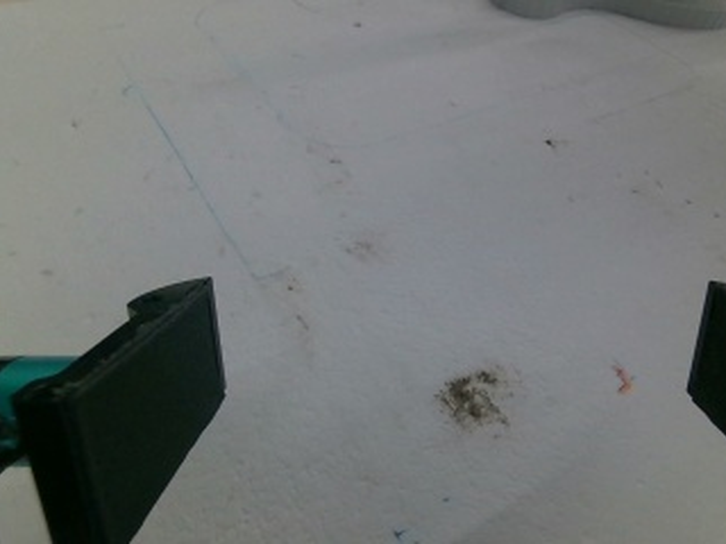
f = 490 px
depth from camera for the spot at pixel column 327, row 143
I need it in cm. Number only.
24.7
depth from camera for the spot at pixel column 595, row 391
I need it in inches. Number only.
6.5
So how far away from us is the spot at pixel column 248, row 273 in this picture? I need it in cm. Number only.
19.1
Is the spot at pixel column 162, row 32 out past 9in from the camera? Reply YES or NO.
YES.
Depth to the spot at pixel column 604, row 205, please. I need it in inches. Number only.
9.1
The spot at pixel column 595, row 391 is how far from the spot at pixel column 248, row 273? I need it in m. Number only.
0.133
